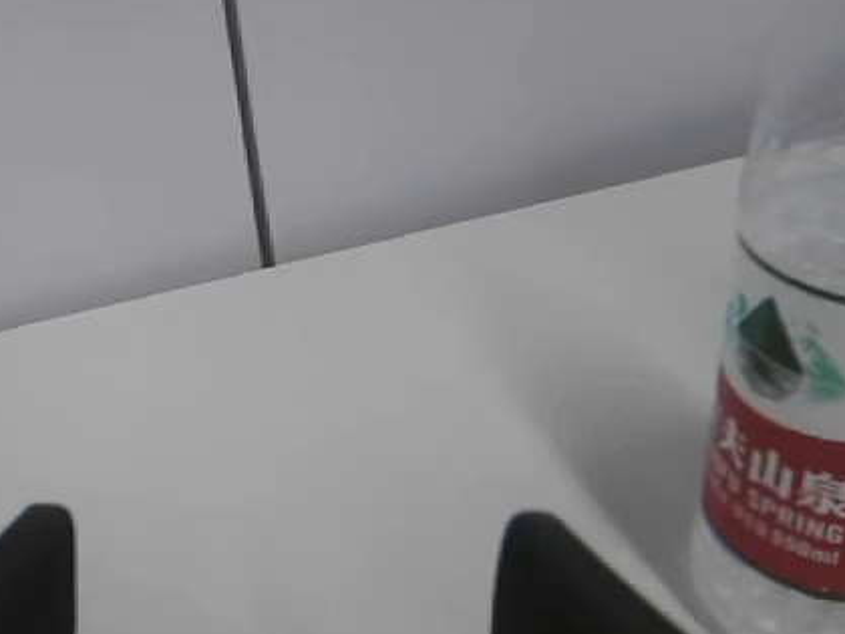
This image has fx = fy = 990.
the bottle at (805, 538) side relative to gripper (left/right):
Right
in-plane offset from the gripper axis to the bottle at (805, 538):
Right by 128 mm, down by 72 mm
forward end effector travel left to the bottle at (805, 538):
108 mm
